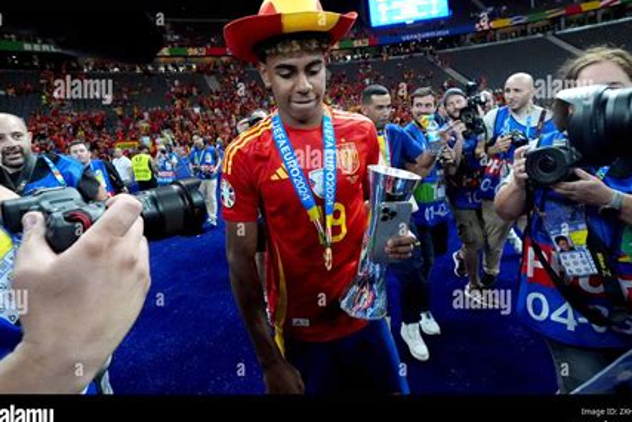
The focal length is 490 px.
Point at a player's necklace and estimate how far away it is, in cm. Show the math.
Position in the image: (304, 181)
Edge pixels: (277, 113), (332, 267)
Size in the image = √((332 − 277)² + (267 − 113)²) = 164 px
Physical size ≈ 41.2 cm
Distance from the camera = focal length × physical size / size in the image = 490 × 41.2 / 164 = 123.1 cm
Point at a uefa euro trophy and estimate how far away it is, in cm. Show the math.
Position in the image: (378, 237)
Edge pixels: (360, 317), (397, 169)
Size in the image = √((397 − 360)² + (317 − 169)²) = 153 px
Physical size ≈ 33.5 cm
Distance from the camera = focal length × physical size / size in the image = 490 × 33.5 / 153 = 107.3 cm
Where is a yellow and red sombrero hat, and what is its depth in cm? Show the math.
Position in the image: (284, 18)
Edge pixels: (224, 34), (355, 12)
Size in the image = √((355 − 224)² + (34 − 12)²) = 133 px
Physical size ≈ 34.0 cm
Distance from the camera = focal length × physical size / size in the image = 490 × 34.0 / 133 = 125.3 cm
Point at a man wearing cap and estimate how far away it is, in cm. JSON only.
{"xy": [302, 208], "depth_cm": 123.4}
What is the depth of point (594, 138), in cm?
75.2
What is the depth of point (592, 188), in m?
1.050
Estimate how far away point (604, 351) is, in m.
1.151
